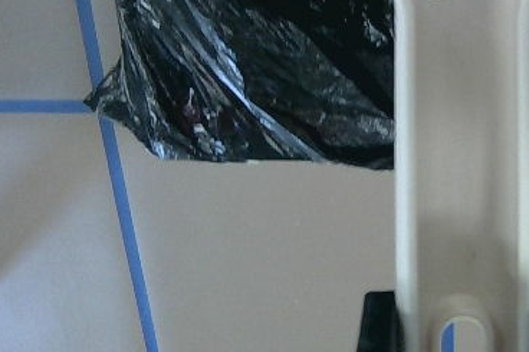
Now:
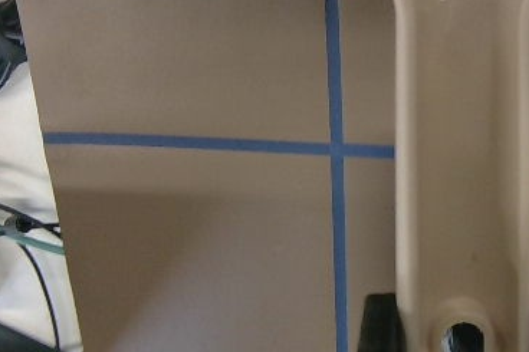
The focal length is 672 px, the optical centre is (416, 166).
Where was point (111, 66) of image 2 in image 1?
out of view
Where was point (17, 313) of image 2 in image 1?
out of view
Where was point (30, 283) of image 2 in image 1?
out of view
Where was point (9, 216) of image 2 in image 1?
out of view
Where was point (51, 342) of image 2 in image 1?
out of view
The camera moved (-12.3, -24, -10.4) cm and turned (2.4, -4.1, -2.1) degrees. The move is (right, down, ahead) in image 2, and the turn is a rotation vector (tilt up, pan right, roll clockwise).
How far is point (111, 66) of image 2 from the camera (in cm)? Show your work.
Same point in image 1: out of view, so can't triangulate
Depth: about 50.7 cm
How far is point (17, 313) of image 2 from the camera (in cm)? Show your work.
Same point in image 1: out of view, so can't triangulate
Depth: about 68.8 cm
